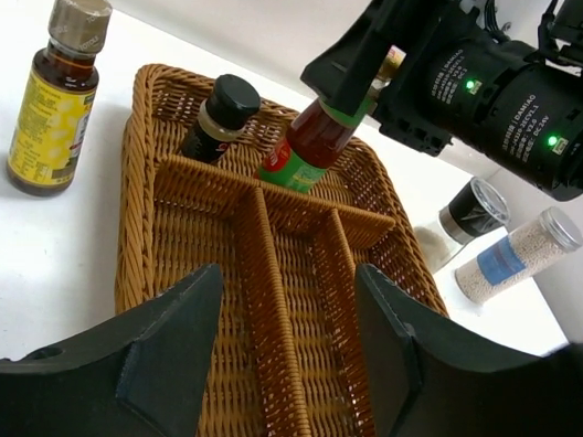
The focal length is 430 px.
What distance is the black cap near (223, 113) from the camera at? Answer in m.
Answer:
0.338
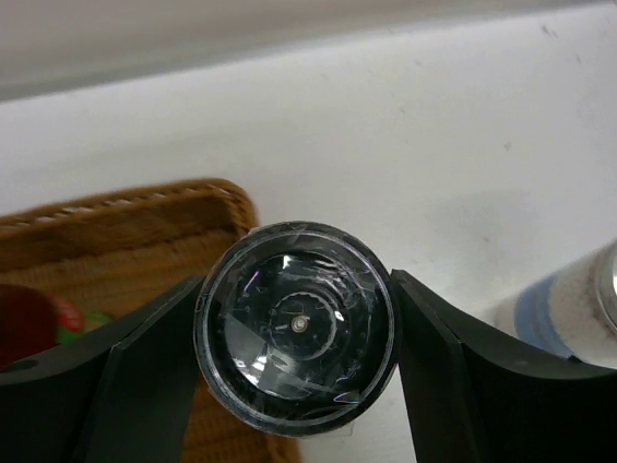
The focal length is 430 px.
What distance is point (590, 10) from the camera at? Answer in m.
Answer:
0.413
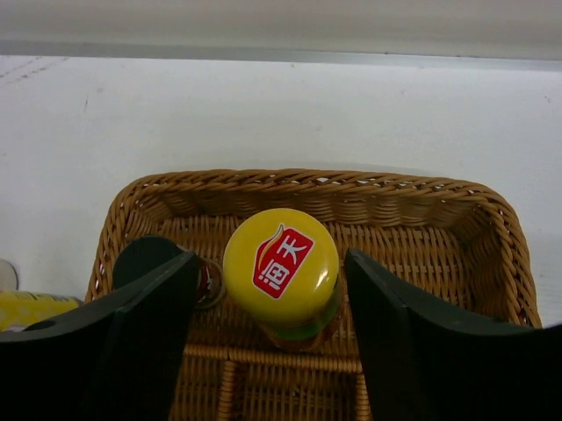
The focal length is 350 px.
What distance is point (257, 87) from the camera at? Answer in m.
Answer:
0.362
